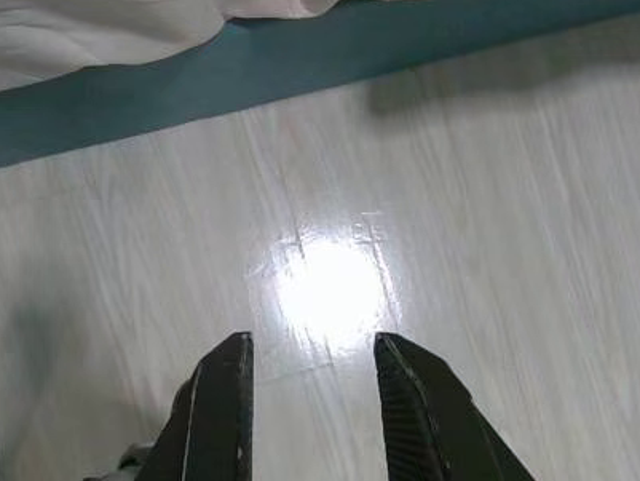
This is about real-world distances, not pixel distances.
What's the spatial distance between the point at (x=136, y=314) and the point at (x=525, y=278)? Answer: about 15.8 in
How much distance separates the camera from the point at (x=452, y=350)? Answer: about 26.2 in
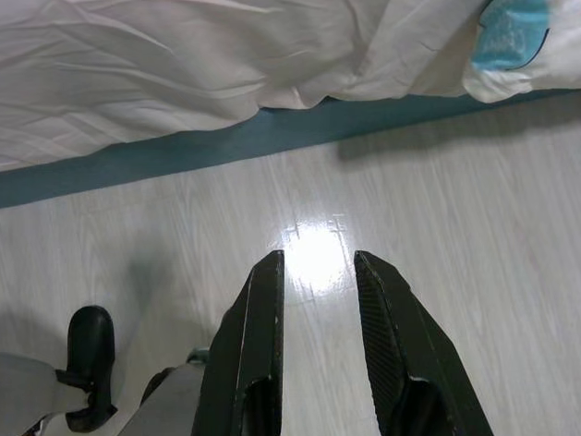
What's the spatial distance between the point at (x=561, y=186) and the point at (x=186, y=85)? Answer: about 29.2 in
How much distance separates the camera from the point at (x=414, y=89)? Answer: about 17.9 in
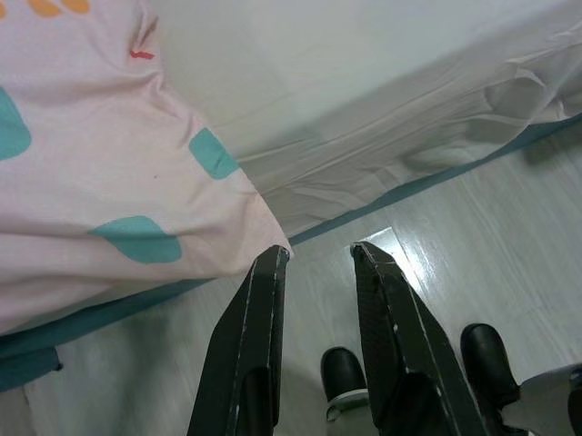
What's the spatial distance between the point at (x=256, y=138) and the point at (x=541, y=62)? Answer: about 9.7 in
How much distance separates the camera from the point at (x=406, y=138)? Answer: about 12.9 in
